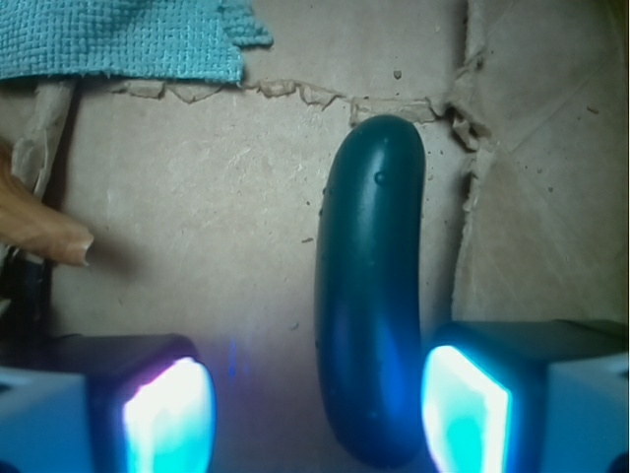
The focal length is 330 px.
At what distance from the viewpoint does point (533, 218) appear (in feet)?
0.254

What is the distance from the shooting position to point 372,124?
0.216 ft

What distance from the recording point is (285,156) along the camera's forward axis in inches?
3.25

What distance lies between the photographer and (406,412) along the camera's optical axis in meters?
0.061

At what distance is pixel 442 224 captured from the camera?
80 mm

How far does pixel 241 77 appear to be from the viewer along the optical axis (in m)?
0.081

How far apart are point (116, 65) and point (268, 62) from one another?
0.127 feet

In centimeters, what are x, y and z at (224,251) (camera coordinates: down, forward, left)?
(0.3, 8.2, 1.9)

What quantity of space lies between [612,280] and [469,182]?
0.152 feet

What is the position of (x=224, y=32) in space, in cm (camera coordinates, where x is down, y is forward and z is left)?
(-5.3, 8.0, 1.9)

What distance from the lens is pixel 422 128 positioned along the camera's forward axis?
0.081 metres

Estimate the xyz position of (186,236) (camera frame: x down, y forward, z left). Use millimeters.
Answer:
(-1, 82, 29)

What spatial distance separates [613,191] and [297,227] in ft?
0.275

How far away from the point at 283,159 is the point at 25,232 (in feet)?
0.191

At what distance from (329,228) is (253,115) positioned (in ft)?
0.127

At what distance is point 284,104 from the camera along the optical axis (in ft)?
0.272

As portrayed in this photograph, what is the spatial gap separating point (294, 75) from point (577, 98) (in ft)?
0.245

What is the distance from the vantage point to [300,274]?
3.20 inches
